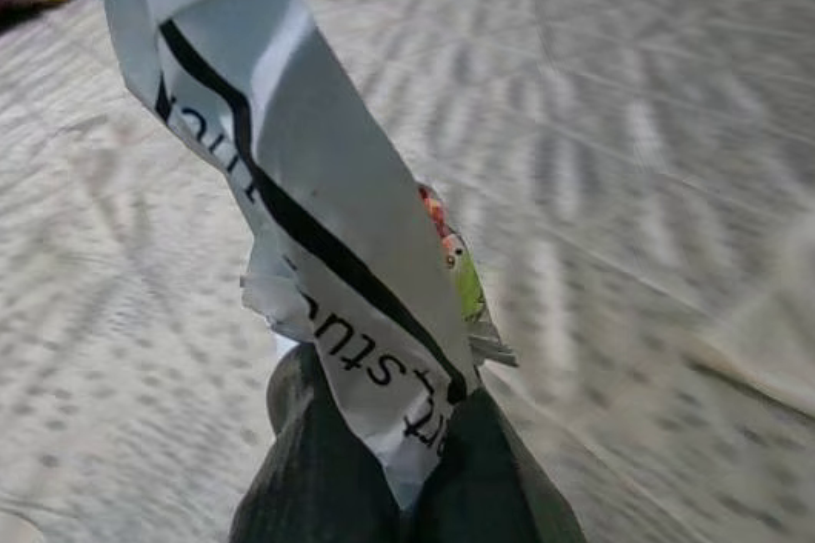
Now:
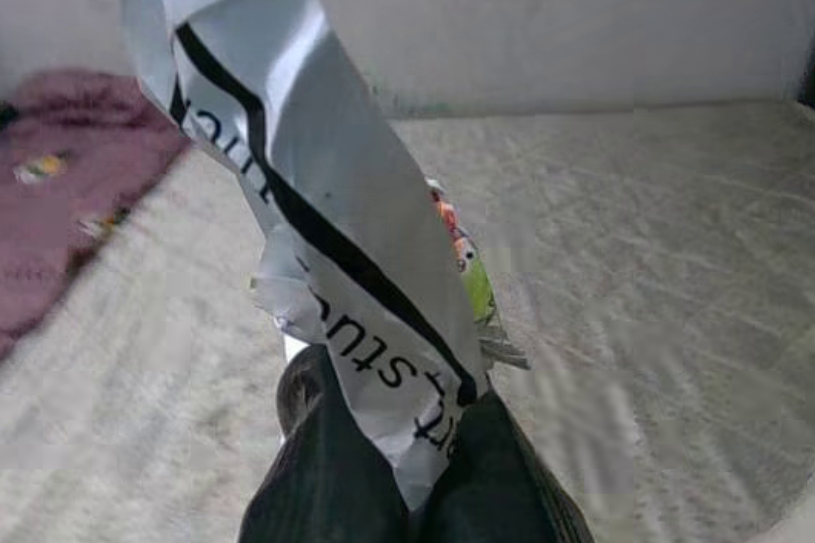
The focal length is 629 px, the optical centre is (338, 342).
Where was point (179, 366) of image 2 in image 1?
[71, 89]
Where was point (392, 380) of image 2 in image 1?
moved
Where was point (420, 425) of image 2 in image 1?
moved
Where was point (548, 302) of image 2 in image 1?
[565, 37]
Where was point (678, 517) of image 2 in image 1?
[692, 224]
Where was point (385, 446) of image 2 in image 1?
moved
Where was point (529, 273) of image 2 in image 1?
[550, 16]
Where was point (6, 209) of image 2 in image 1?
out of view
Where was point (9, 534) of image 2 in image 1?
out of view
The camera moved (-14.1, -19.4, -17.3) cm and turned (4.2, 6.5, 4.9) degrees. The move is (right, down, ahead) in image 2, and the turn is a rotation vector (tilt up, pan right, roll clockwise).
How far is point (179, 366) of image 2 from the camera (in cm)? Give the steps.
Match in image 1: (71, 89)
Lens distortion: small
Corrected for the turn = (71, 89) rotated by (-4.2, -6.5, -4.9) degrees = (-29, 155)
Disparity in y = 155 − 366 = -211 px
Pixels from centre = 155 − 342 = -187 px
Depth = (focal length × move down − pixels from centre × move ahead) / disparity = (629 × (-19.4) − (-187) × (-17.3)) / (-211) = (-12202.6 − 3235.1) / (-211) = -15437.7 / (-211) = 73.2 cm
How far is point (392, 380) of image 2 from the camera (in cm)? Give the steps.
Match in image 1: it moved, so can't triangulate
Depth ≈ 6.2 cm
